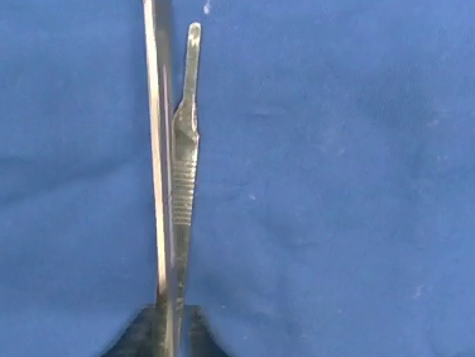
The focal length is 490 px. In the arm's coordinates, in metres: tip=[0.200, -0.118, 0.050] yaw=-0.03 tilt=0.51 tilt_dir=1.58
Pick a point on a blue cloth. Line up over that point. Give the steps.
Blue cloth: at (396, 244)
Where the gripper would land: (178, 266)
Gap right in the image ≈ 0.078 m
Gap up in the image ≈ 0.010 m
Image right, in the arm's axes = (cos(yaw), sin(yaw)) = (cos(-0.03), sin(-0.03)) = (1.000, -0.030)
Image up, in the arm's axes = (-sin(yaw), cos(yaw)) = (0.030, 1.000)
Move = gap right × image right + gap up × image up = 0.078 × (1.000, -0.030) + 0.010 × (0.030, 1.000) = (0.078, 0.008) m
Target = tip + move = (0.200, -0.118) + (0.078, 0.008) = (0.278, -0.110) m
Distance to move = √(0.078² + 0.008²) = 0.078 m
Lined up before the move (within 0.02 m)? 0.078 ≥ 0.02, so no
